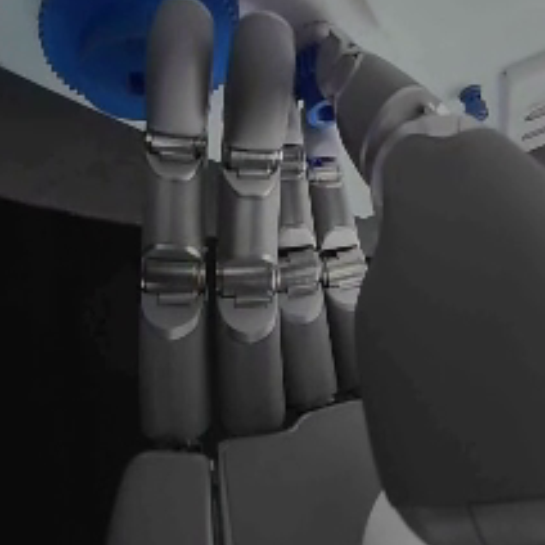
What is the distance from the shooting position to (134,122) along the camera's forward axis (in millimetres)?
151

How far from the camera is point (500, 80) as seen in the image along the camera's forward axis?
5.70 inches

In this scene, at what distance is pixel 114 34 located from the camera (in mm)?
78

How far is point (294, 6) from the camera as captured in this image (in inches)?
3.94

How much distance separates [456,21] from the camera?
0.318 feet

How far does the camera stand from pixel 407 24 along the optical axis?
9.4cm

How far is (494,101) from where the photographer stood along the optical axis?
0.542ft

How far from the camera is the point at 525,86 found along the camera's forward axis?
0.135 meters
